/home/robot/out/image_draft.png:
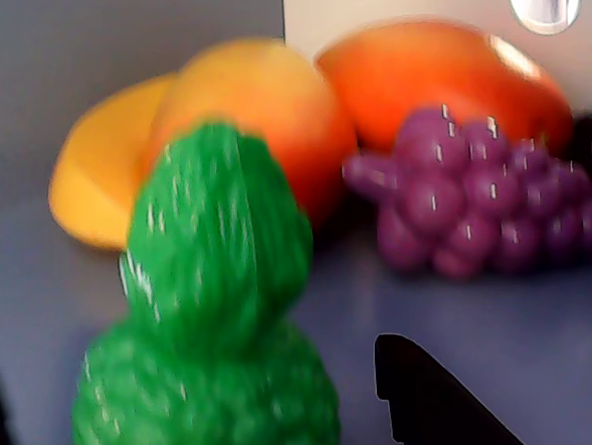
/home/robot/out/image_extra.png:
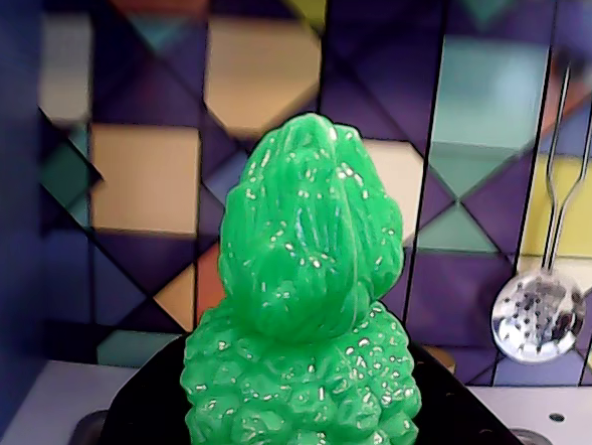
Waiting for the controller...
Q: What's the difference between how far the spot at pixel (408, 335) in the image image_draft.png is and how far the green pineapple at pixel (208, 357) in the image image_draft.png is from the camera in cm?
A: 8.3 centimeters
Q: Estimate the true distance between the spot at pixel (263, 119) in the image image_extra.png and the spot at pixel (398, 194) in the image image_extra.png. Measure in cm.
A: 12.5 centimeters
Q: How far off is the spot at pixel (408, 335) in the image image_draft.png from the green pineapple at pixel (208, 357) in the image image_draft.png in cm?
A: 9.3 centimeters
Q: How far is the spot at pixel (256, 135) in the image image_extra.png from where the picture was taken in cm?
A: 51.4 centimeters
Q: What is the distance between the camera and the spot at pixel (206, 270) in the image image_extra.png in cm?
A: 55.2 centimeters
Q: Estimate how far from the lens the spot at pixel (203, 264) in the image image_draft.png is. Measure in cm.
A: 7.6 centimeters
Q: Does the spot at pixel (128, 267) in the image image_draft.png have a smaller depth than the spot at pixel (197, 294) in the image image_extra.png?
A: yes
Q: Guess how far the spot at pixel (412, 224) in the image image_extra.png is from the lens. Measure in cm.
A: 54.9 centimeters
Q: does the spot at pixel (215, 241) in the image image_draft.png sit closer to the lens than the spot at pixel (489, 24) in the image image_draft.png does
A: yes
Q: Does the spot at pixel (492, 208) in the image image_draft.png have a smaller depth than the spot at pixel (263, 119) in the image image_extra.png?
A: yes
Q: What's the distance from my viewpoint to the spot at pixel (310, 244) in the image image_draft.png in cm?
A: 8.6 centimeters
